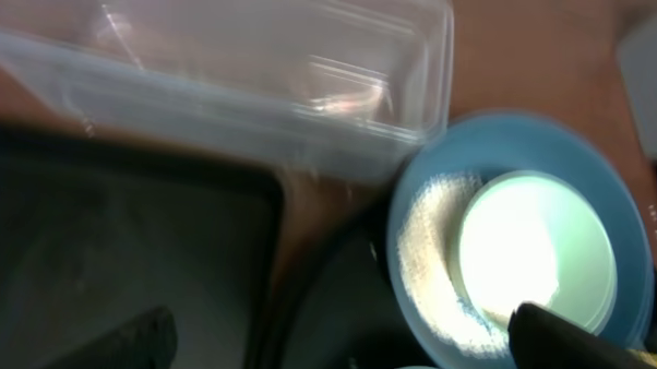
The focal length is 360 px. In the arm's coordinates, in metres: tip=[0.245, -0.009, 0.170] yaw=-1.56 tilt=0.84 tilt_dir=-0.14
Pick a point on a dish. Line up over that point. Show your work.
Dish: at (624, 251)
Going straight down, the gripper lands at: (301, 330)
Error right in the image: about 0.239 m
Error up in the image: about 0.058 m
Image right, in the arm's axes = (cos(yaw), sin(yaw)) = (cos(-1.56), sin(-1.56)) = (0.011, -1.000)
Image up, in the arm's axes = (-sin(yaw), cos(yaw)) = (1.000, 0.011)
Move = error right * image right + error up * image up = 0.239 * (0.011, -1.000) + 0.058 * (1.000, 0.011) = (0.061, -0.238) m
New position = tip + move = (0.245, -0.009) + (0.061, -0.238) = (0.306, -0.247) m
Distance to move = sqrt(0.061^2 + (-0.238)^2) = 0.246 m
Lined up before moving (within 0.02 m)? 0.246 >= 0.02, so no
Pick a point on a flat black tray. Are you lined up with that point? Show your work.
Flat black tray: at (122, 240)
Going straight down, the gripper lands at: (301, 330)
Error right in the image: about -0.133 m
Error up in the image: about 0.059 m
Image right, in the arm's axes = (cos(yaw), sin(yaw)) = (cos(-1.56), sin(-1.56)) = (0.011, -1.000)
Image up, in the arm's axes = (-sin(yaw), cos(yaw)) = (1.000, 0.011)
Move = error right * image right + error up * image up = -0.133 * (0.011, -1.000) + 0.059 * (1.000, 0.011) = (0.058, 0.134) m
New position = tip + move = (0.245, -0.009) + (0.058, 0.134) = (0.303, 0.125) m
Distance to move = sqrt(0.058^2 + 0.134^2) = 0.146 m
Lined up (within 0.02 m)? 0.146 >= 0.02, so no
